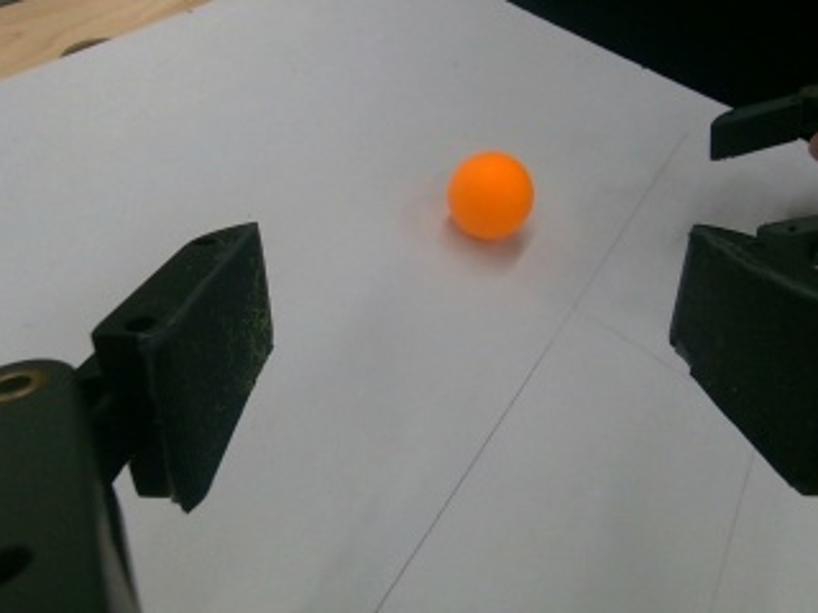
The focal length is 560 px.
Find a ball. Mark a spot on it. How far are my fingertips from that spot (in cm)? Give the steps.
Where the fingertips would meet: pixel (460, 282), depth ~ 10.8 cm
Ball: pixel (489, 195), depth ~ 24.3 cm
Ahead = object depth - fingertip depth = 24.3 - 10.8 = 13.5 cm
Right of the fingertips ~ 1.8 cm
Down from the fingertips ~ -4.4 cm
Straight-line distance = sqrt(ahead**2 + right**2 + down**2) = sqrt(13.5**2 + 1.8**2 + (-4.4)**2) = 14.3 cm
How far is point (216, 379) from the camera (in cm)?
8.4
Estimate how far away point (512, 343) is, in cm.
23.7
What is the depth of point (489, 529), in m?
0.188
